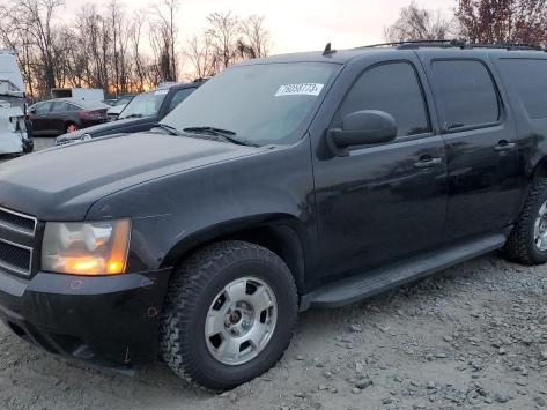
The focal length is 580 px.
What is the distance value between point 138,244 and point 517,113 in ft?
11.0

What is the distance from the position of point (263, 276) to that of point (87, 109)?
784 inches

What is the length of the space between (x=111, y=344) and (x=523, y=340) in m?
2.58

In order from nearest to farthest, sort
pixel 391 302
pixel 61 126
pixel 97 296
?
pixel 97 296 < pixel 391 302 < pixel 61 126

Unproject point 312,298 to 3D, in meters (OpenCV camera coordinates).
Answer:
(0.24, 0.57, 3.47)

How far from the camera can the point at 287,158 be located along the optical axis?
10.6ft

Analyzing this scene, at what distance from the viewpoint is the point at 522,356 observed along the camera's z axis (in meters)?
3.48

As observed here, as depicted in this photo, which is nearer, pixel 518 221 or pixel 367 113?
pixel 367 113

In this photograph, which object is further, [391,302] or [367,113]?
[391,302]

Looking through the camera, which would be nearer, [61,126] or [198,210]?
[198,210]

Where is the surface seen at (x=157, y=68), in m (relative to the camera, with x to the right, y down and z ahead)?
(-10.88, -12.83, 55.46)

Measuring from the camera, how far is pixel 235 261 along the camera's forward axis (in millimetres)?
2974

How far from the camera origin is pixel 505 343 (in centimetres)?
365

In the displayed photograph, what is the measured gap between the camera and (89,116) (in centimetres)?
2110

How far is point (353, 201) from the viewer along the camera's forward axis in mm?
3490

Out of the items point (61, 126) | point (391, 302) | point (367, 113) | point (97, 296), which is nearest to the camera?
point (97, 296)

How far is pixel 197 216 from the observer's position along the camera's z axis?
113 inches

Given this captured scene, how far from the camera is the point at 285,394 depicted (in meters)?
3.11

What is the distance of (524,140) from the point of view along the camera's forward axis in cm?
465

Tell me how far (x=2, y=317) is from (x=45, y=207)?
0.68m

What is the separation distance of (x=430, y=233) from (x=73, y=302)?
2449 millimetres

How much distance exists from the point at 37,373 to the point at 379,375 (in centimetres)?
201

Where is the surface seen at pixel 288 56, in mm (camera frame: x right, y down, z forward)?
(112, -1093, 4298)
